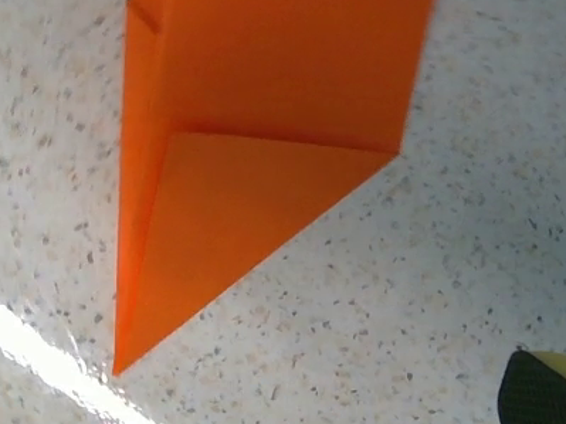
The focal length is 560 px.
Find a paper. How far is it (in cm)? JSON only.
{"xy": [270, 70], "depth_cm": 18.5}
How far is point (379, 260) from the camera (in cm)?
21.1
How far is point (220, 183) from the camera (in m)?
0.189
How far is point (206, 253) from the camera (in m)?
0.197
